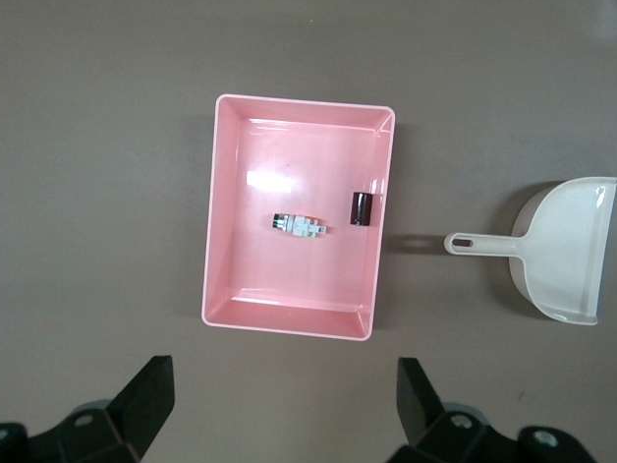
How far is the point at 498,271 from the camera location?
0.62 m

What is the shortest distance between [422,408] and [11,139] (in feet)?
2.51

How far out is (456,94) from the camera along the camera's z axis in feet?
1.97

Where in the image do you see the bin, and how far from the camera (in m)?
[225, 242], 0.598 m

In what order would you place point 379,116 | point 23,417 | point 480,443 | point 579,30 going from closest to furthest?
point 480,443
point 379,116
point 579,30
point 23,417

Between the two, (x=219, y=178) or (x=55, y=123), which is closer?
(x=219, y=178)

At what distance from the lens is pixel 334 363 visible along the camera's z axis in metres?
0.64

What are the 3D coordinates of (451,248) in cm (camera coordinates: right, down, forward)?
(22.5, 2.6, 59.6)

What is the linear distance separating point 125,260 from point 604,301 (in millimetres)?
797

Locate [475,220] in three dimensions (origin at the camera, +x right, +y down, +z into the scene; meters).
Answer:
(0.270, -0.017, 0.615)

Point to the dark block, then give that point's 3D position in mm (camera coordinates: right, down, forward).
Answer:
(362, 207), at (83, -36, 592)

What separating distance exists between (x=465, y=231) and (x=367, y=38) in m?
0.34

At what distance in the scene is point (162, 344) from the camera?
64.6cm

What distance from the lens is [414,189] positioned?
614 mm

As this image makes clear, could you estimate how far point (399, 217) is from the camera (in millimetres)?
618

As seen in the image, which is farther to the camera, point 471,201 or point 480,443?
point 471,201

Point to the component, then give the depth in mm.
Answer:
[301,223], 593 mm

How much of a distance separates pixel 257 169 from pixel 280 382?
0.36 m

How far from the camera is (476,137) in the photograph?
0.60 meters

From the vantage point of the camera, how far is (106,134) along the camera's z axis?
62.4cm
